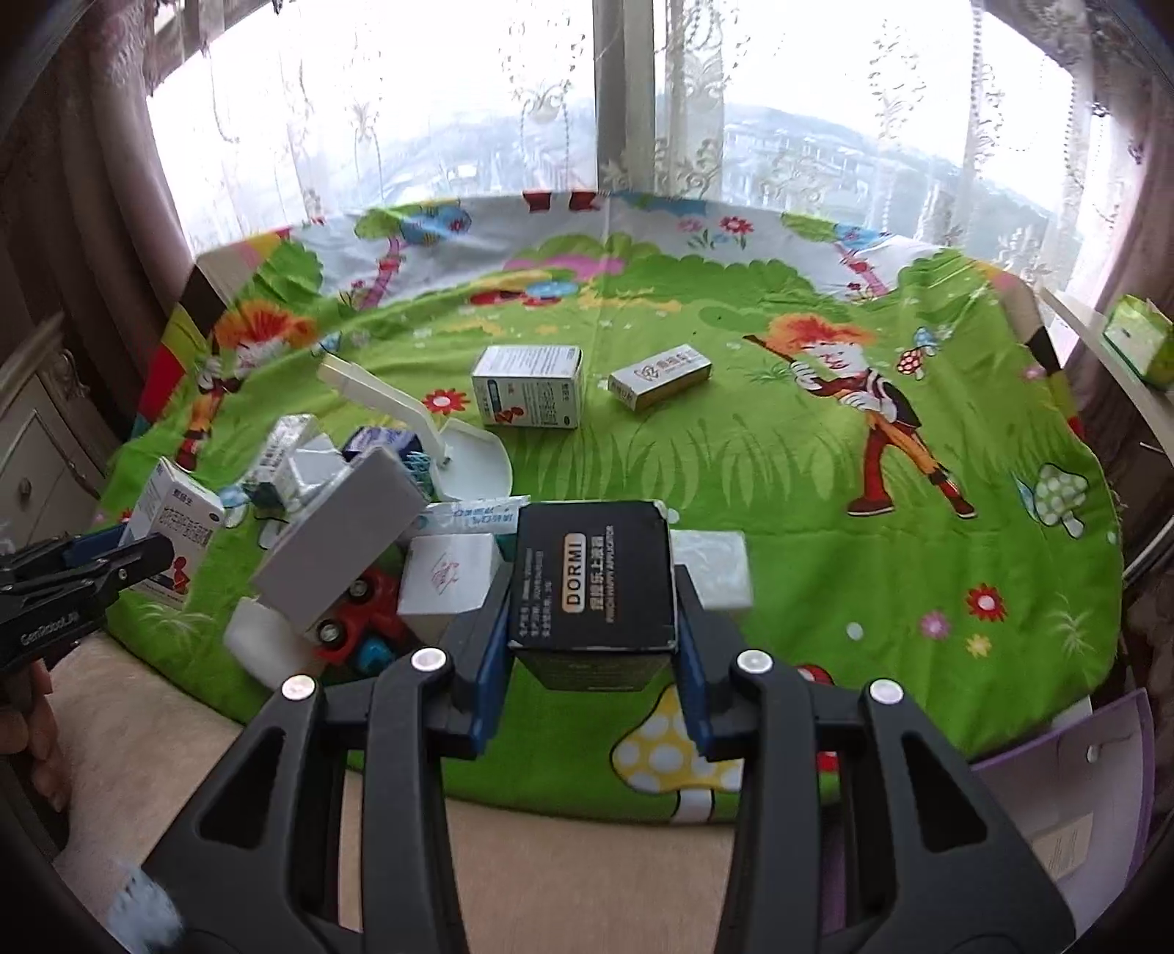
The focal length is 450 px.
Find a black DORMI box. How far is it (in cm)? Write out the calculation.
Position in the image: (593, 604)
Endpoints: (511, 597), (674, 595)
Size in pixels = √((674 - 511)² + (597 - 595)²) = 163 px
Physical size ≈ 3.7 cm
Distance from the camera = focal length × physical size / size in pixels = 450 × 3.7 / 163 = 10.2 cm
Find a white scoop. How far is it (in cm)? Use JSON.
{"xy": [470, 461], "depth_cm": 25.4}
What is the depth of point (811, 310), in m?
0.421
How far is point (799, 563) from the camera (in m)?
0.221
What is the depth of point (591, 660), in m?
0.095
